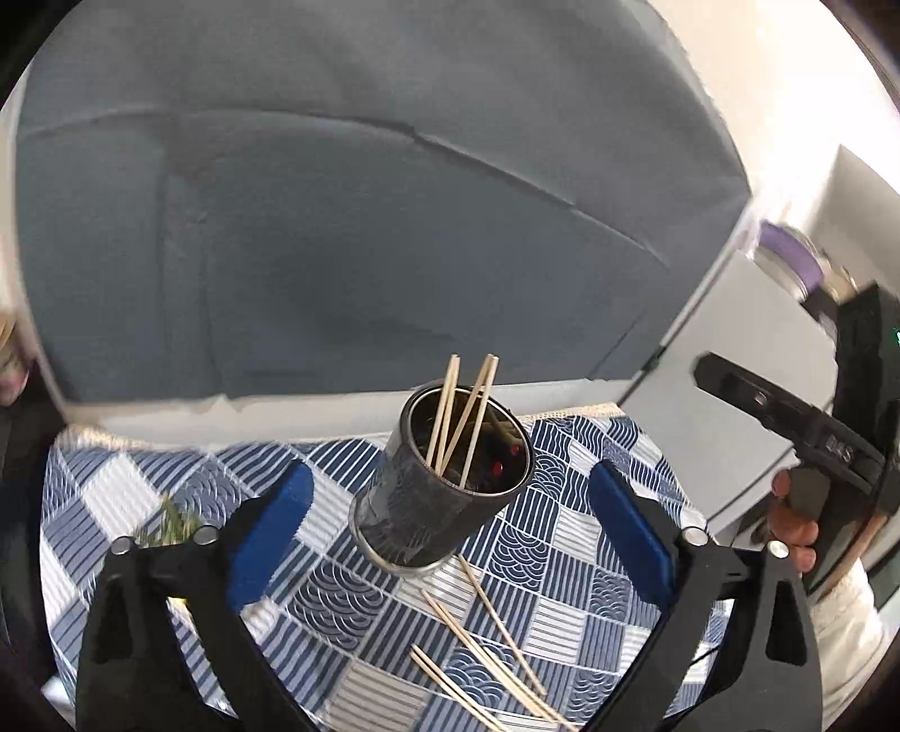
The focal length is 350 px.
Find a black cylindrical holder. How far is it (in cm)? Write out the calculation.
Pixel: (410, 517)
Edge pixels: (383, 454), (494, 514)
Size in the image = √((494 - 383)² + (514 - 454)²) = 126 px
Actual size ≈ 9.0 cm
Distance = focal length · actual size / size in the image = 350 · 9.0 / 126 = 25.0 cm
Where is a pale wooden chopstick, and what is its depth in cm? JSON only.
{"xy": [517, 651], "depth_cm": 25.7}
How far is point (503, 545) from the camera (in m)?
0.358
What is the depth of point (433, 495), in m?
0.212
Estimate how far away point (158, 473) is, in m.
0.239
